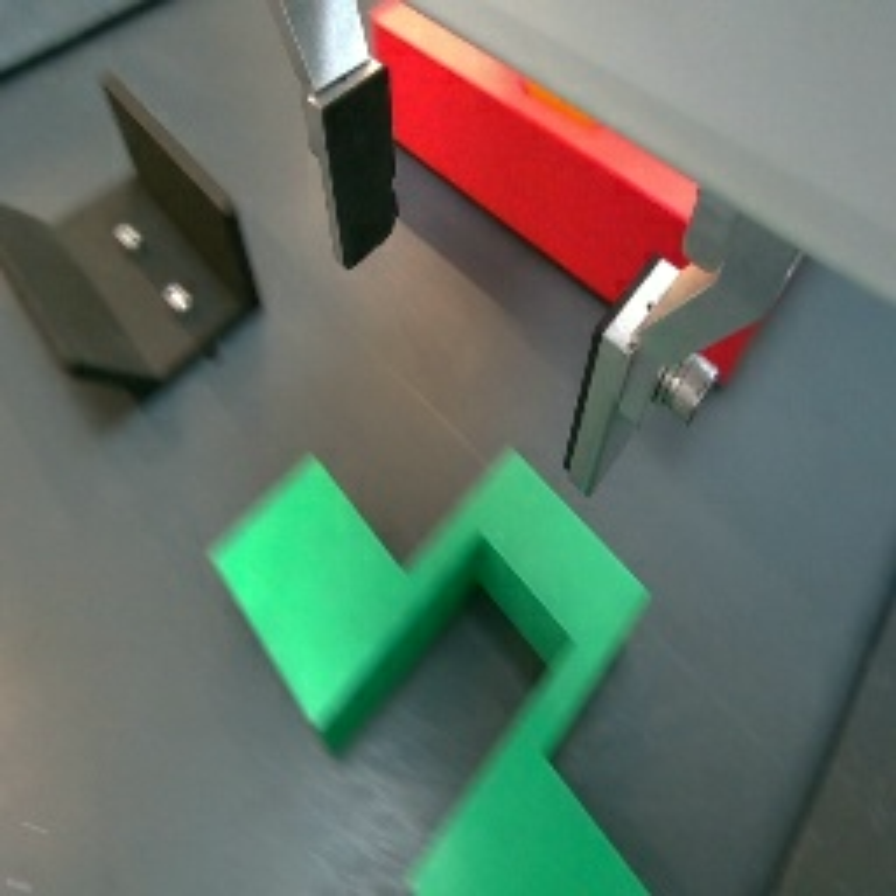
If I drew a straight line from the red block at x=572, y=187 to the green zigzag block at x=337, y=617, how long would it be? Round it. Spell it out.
Eighteen centimetres

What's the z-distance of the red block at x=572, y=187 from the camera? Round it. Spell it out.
Twenty-six centimetres

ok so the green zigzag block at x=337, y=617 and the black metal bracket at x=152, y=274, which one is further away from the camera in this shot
The black metal bracket

